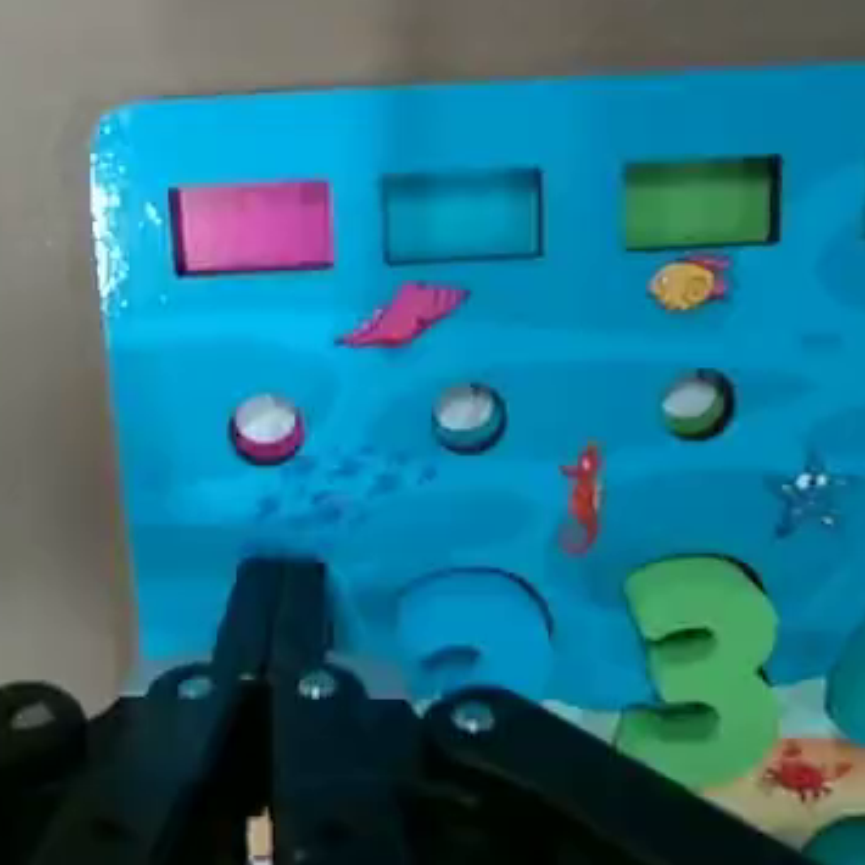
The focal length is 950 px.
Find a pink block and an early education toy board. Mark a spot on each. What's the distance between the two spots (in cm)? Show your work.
Pink block: at (227, 227), depth ≈ 13.5 cm
Early education toy board: at (671, 400), depth ≈ 14.0 cm
Gap in the image plane ≈ 7.0 cm
Depth gap = 14.0 - 13.5 = 0.5 cm
Total distance = √(gap in the image plane² + depth gap²) = √(7.0² + 0.5²) = 7.0 cm
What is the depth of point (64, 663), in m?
0.17
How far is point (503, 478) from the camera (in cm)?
14.0
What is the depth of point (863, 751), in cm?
14.8
